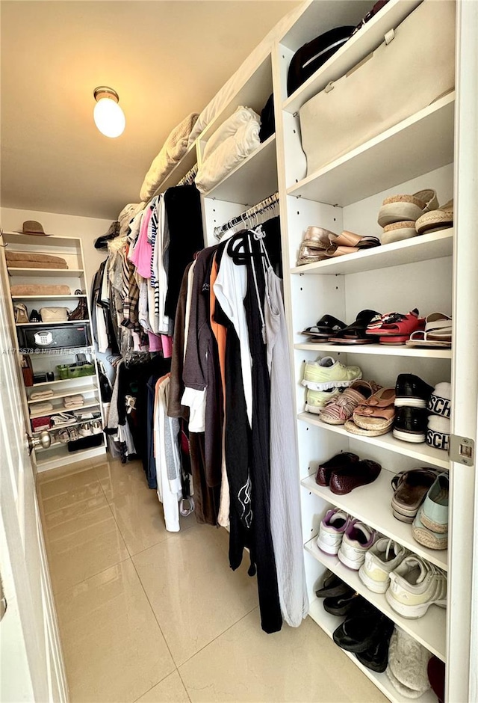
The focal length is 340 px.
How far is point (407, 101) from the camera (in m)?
0.801
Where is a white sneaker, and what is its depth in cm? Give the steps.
Location: (416, 588)
Opposite edges: (391, 606), (441, 569)
Size in the image = √((441 - 391)² + (606 - 569)²) = 62 px
Actual size ≈ 17.4 cm
Depth = focal length × actual size / size in the image = 340 × 17.4 / 62 = 95.4 cm
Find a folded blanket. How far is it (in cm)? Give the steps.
Location: (168, 156)
Opposite edges: (141, 199), (195, 112)
Size in the image = √((195 - 141)² + (199 - 112)²) = 102 px
Actual size ≈ 47.3 cm
Depth = focal length × actual size / size in the image = 340 × 47.3 / 102 = 157.7 cm
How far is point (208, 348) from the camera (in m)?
1.170
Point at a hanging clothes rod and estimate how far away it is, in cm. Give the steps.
Location: (252, 214)
Opposite edges: (214, 233), (278, 202)
Size in the image = √((278 - 214)² + (233 - 202)²) = 71 px
Actual size ≈ 26.6 cm
Depth = focal length × actual size / size in the image = 340 × 26.6 / 71 = 127.4 cm
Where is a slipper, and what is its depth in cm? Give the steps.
Location: (407, 207)
Opposite edges: (378, 217), (436, 197)
Size in the image = √((436 - 378)² + (217 - 197)²) = 61 px
Actual size ≈ 15.8 cm
Depth = focal length × actual size / size in the image = 340 × 15.8 / 61 = 88.1 cm
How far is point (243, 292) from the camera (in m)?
1.135
